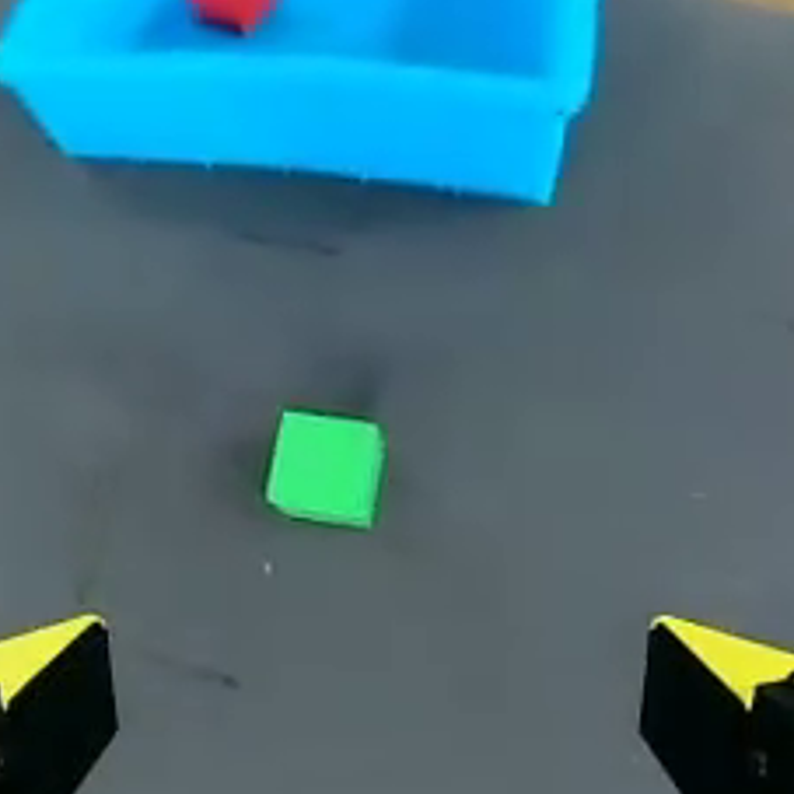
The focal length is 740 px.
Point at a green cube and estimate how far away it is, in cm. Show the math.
Position in the image: (323, 473)
Edge pixels: (271, 461), (382, 477)
Span in the image = √((382 − 271)² + (477 − 461)²) = 112 px
Real span ≈ 3.4 cm
Distance from the camera = focal length × real span / span in the image = 740 × 3.4 / 112 = 22.5 cm
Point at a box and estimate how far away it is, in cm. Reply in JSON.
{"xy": [295, 117], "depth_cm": 25.1}
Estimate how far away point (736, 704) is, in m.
0.08
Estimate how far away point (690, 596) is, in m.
0.23
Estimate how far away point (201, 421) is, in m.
0.26
